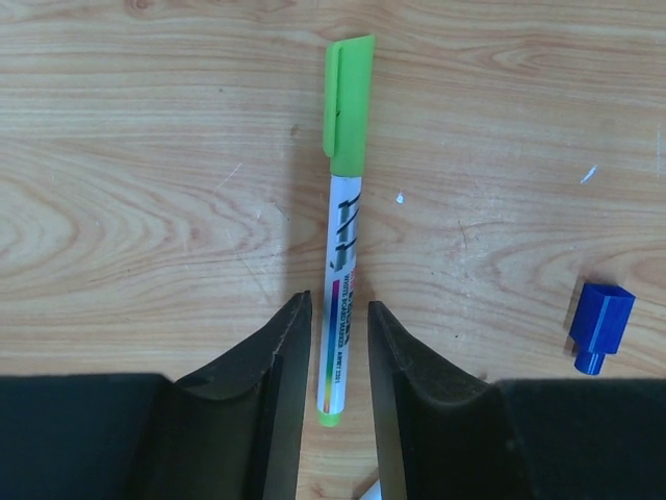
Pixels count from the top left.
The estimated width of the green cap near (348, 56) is 0.013 m.
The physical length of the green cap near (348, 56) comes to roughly 0.039 m.
